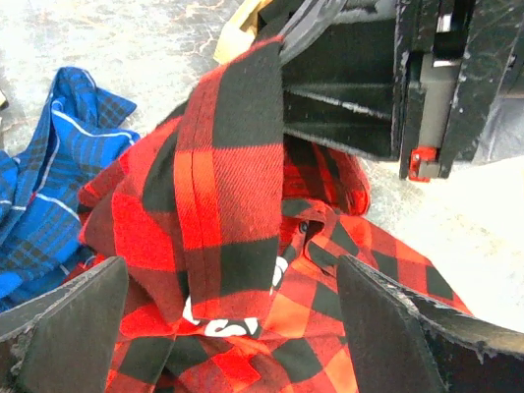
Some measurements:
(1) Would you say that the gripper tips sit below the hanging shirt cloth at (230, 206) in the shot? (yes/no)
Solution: Yes.
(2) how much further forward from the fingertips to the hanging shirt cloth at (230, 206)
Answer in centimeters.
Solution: 1.1 cm in the pointing direction.
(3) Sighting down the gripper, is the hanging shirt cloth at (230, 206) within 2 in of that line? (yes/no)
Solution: Yes
